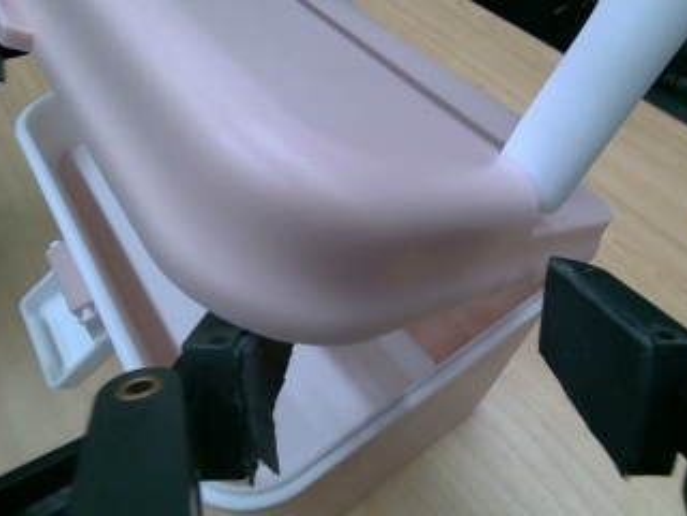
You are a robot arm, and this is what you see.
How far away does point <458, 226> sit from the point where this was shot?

around 75 mm

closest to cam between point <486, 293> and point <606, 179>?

point <486, 293>

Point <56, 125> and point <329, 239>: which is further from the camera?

point <56, 125>

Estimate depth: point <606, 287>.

around 83 mm

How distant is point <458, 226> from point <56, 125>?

around 226 mm

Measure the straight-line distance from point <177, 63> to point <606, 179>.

around 399 mm

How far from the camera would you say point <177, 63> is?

around 77 mm

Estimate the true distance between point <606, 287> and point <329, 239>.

around 55 mm

